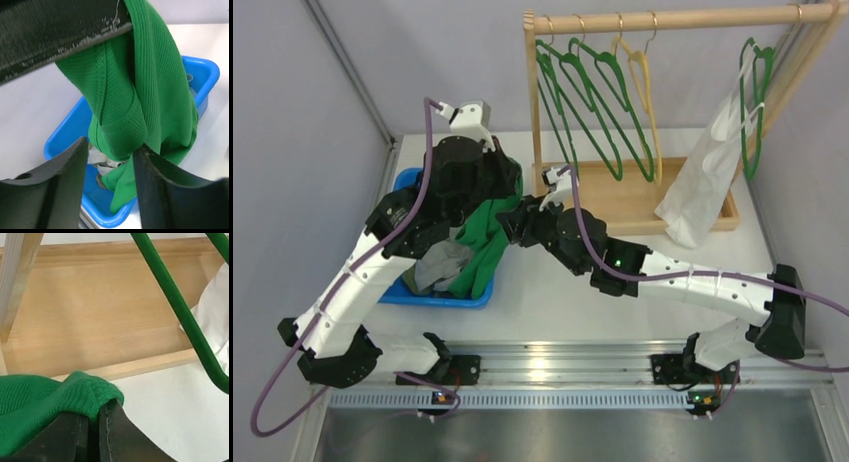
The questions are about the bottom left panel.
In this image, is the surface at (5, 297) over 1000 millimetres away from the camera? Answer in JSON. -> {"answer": false}
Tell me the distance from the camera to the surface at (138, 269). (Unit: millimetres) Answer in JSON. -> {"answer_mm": 695}
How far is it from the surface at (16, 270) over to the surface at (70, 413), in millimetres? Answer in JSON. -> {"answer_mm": 271}
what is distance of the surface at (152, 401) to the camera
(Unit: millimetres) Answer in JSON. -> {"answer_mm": 617}
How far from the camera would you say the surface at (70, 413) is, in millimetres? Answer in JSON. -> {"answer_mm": 112}
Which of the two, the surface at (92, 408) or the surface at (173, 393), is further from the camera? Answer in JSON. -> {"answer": "surface at (173, 393)"}
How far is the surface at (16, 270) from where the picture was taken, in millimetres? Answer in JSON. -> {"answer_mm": 350}
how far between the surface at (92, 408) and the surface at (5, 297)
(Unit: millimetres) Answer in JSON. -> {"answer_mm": 346}
